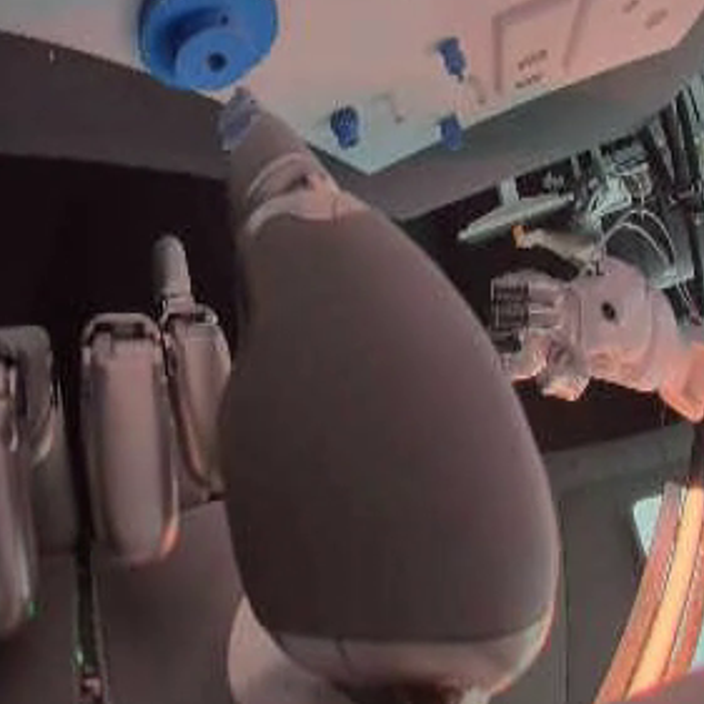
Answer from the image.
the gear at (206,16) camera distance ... 91 mm.
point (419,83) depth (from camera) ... 220 mm.
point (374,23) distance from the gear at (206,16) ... 96 mm.
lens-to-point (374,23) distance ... 147 mm.
